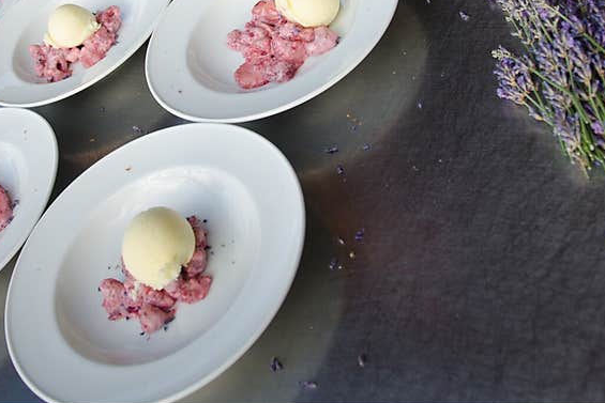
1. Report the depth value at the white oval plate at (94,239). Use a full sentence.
The white oval plate at (94,239) sits 29.7 in from the camera.
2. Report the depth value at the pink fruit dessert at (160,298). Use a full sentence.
The pink fruit dessert at (160,298) sits 27.2 in from the camera.
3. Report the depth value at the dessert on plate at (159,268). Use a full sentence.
The dessert on plate at (159,268) sits 26.8 in from the camera.
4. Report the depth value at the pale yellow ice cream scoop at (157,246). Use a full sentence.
The pale yellow ice cream scoop at (157,246) sits 26.8 in from the camera.
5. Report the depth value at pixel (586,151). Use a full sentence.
Pixel (586,151) sits 25.2 in from the camera.
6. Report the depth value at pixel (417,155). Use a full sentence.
Pixel (417,155) sits 28.0 in from the camera.
